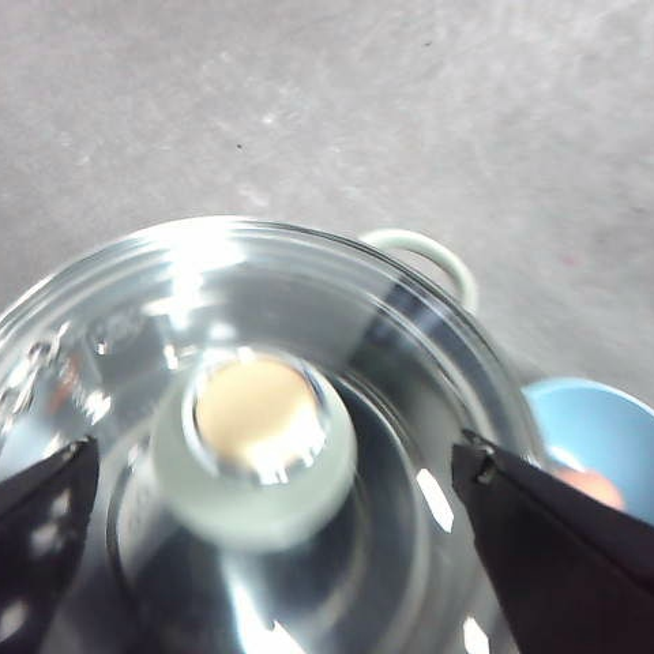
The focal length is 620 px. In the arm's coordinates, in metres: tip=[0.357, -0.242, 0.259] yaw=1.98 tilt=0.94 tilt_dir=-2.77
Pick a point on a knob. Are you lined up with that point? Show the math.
Knob: at (255, 446)
Where the gripper would land, going straight down: (267, 548)
Gap right in the picture ≈ -0.004 m
Gap up in the picture ≈ 0.024 m
Picture right, in the arm's axes = (cos(yaw), sin(yaw)) = (cos(1.98), sin(1.98)) = (-0.398, 0.917)
Picture up, in the arm's axes = (-sin(yaw), cos(yaw)) = (-0.917, -0.398)
Move = gap right * picture right + gap up * picture up = -0.004 * (-0.398, 0.917) + 0.024 * (-0.917, -0.398) = (-0.020, -0.013) m
Goal = tip + move = (0.357, -0.242) + (-0.020, -0.013) = (0.337, -0.255) m
Distance to move = sqrt((-0.020)^2 + (-0.013)^2) = 0.024 m
Lined up (within 0.02 m)? 0.024 >= 0.02, so no
